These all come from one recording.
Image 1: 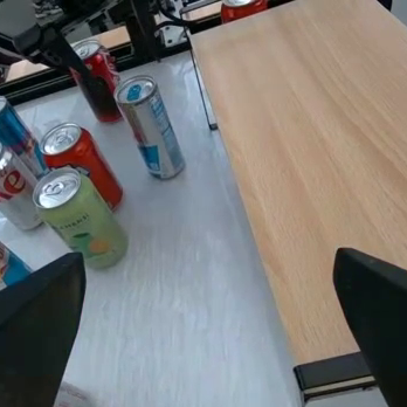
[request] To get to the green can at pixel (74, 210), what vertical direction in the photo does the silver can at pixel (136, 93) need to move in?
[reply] down
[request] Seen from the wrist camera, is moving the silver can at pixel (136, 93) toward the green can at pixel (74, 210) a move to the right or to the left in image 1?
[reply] left
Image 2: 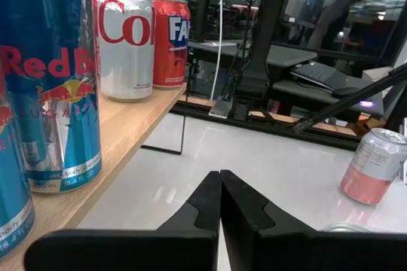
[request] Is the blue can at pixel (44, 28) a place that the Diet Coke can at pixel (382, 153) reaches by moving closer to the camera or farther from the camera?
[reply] closer
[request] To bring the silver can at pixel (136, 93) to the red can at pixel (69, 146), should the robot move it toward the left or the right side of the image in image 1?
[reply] left
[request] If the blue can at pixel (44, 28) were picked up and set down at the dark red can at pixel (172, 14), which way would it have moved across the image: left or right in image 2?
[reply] right
